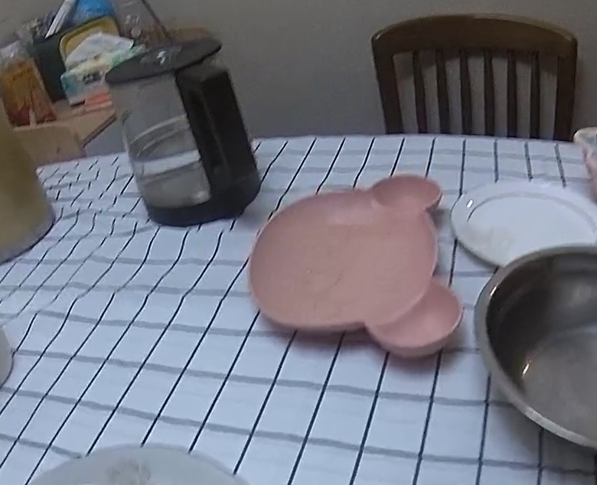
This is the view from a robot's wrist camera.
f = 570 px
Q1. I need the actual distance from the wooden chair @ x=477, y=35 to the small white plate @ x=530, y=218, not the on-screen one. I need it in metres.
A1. Approximately 0.807 meters.

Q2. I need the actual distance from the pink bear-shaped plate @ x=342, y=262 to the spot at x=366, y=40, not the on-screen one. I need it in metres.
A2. Approximately 0.933 meters.

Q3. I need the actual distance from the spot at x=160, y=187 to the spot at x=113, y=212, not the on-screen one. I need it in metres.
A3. Approximately 0.114 meters.

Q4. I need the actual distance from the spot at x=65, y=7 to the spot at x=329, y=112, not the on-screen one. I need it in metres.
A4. Approximately 0.706 meters.

